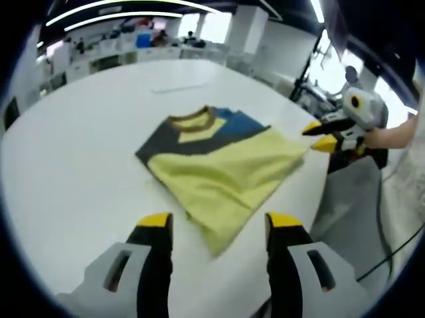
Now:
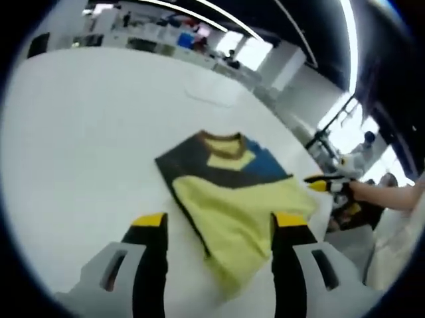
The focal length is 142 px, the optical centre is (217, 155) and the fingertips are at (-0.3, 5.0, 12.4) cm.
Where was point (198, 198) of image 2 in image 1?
[169, 169]
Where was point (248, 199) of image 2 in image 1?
[221, 158]
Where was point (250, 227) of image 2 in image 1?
[227, 183]
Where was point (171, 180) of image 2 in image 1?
[146, 163]
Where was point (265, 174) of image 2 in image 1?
[239, 133]
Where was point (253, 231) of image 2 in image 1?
[231, 186]
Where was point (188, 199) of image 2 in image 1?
[160, 172]
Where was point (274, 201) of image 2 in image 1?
[251, 154]
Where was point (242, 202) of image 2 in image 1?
[215, 163]
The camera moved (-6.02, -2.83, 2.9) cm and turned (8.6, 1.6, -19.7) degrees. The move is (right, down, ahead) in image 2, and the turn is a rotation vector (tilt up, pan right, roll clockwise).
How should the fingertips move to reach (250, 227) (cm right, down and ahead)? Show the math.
Same point in image 1: (227, 183)
Lens distortion: too large to triangulate
Estimated depth ~ 17.2 cm
Right of the camera ~ 4.4 cm
Down from the camera ~ 9.9 cm
From the fingertips = (right, down, depth) - fingertips = (4.4, 9.9, 17.2) - (-0.3, 5.0, 12.4) = (4.7, 4.9, 4.8) cm
Would the fingertips close on that exact spot? no
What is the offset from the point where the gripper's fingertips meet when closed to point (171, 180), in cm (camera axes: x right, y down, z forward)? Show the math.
Same point in image 1: (146, 163)
Lens distortion: too large to triangulate
Estimated depth ~ 18.2 cm
Right of the camera ~ -6.2 cm
Down from the camera ~ 3.4 cm
From the fingertips = (right, down, depth) - fingertips = (-6.2, 3.4, 18.2) - (-0.3, 5.0, 12.4) = (-5.9, -1.6, 5.8) cm
Would the fingertips close on that exact spot? no
